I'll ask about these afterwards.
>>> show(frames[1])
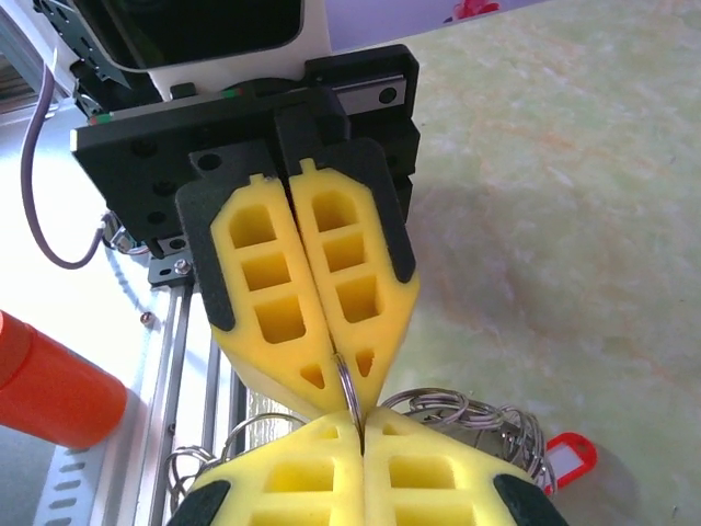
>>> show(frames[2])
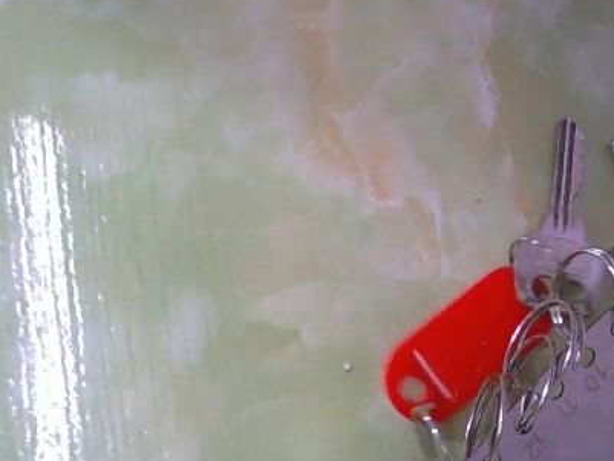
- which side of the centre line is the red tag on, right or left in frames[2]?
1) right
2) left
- 1
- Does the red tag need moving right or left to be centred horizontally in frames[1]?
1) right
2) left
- 2
